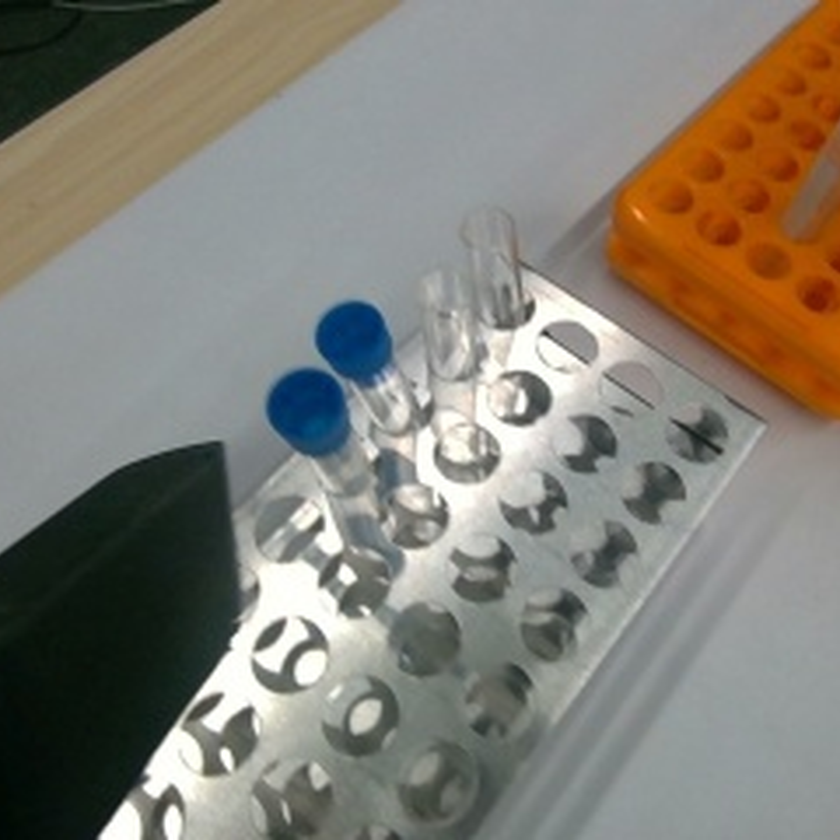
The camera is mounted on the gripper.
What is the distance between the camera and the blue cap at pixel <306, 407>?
0.159 meters.
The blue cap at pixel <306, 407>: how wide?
0.016 meters.
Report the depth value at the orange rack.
0.286 meters.
